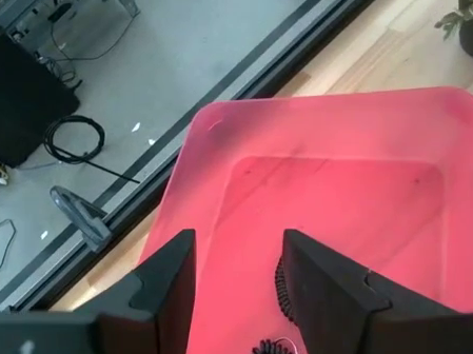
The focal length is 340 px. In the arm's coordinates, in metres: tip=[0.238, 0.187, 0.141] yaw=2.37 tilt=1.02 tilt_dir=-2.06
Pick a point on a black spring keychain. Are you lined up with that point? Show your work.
Black spring keychain: at (272, 351)
Where the gripper would land if lowered vertically: (323, 339)
Offset right in the picture ≈ -0.034 m
Offset up in the picture ≈ -0.007 m
Picture right, in the arm's axes = (cos(yaw), sin(yaw)) = (cos(2.37), sin(2.37)) = (-0.717, 0.697)
Picture up, in the arm's axes = (-sin(yaw), cos(yaw)) = (-0.697, -0.717)
Move = offset right · picture right + offset up · picture up = -0.034 · (-0.717, 0.697) + (-0.007) · (-0.697, -0.717) = (0.029, -0.019) m
New position = tip + move = (0.238, 0.187) + (0.029, -0.019) = (0.267, 0.168) m
Length of the move = √(0.029² + (-0.019)²) = 0.035 m
Lined up (within 0.02 m)? 0.035 ≥ 0.02, so no
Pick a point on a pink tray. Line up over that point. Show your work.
Pink tray: at (351, 168)
Where the gripper would land if lowered vertically: (323, 339)
Offset right in the picture ≈ 0.046 m
Offset up in the picture ≈ 0.121 m
Picture right, in the arm's axes = (cos(yaw), sin(yaw)) = (cos(2.37), sin(2.37)) = (-0.717, 0.697)
Picture up, in the arm's axes = (-sin(yaw), cos(yaw)) = (-0.697, -0.717)
Move = offset right · picture right + offset up · picture up = 0.046 · (-0.717, 0.697) + 0.121 · (-0.697, -0.717) = (-0.117, -0.055) m
New position = tip + move = (0.238, 0.187) + (-0.117, -0.055) = (0.121, 0.132) m
Length of the move = √((-0.117)² + (-0.055)²) = 0.129 m
Lined up before moving (within 0.02 m)? 0.129 ≥ 0.02, so no
